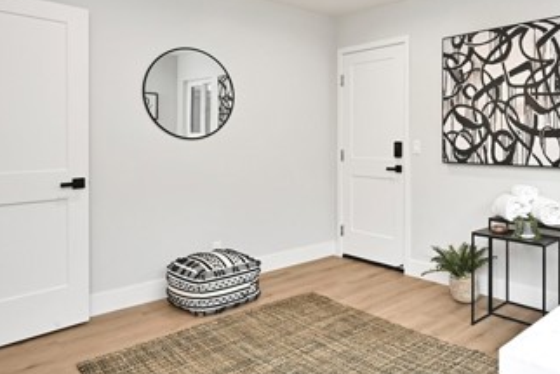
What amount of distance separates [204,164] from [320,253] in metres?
1.45

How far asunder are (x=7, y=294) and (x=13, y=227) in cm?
38

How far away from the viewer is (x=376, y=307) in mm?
3235

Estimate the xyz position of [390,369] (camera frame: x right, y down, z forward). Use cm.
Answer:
(58, 91, 237)

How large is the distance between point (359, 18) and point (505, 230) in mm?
2393

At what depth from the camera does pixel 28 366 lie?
2.84 metres

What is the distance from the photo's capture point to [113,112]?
3.42 meters

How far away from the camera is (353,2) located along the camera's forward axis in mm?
3833

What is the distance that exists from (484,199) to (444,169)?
1.35 ft

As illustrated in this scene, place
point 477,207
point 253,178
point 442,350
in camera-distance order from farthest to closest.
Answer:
1. point 253,178
2. point 477,207
3. point 442,350

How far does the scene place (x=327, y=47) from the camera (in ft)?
14.3

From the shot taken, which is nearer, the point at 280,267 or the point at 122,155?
the point at 122,155

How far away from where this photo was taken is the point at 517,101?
113 inches

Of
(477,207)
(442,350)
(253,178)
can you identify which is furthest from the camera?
(253,178)

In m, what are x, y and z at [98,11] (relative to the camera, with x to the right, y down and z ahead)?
(-1.15, -1.17, 3.29)

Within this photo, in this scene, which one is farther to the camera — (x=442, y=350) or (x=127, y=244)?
(x=127, y=244)

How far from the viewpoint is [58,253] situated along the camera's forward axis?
3.25 meters

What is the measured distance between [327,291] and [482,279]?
3.82ft

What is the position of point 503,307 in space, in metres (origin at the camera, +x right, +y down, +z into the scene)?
(1.56, 0.84, 3.05)

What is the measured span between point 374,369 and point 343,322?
624mm

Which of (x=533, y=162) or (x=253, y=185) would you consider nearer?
(x=533, y=162)

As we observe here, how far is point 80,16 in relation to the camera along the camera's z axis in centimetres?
315

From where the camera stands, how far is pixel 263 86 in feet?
13.2
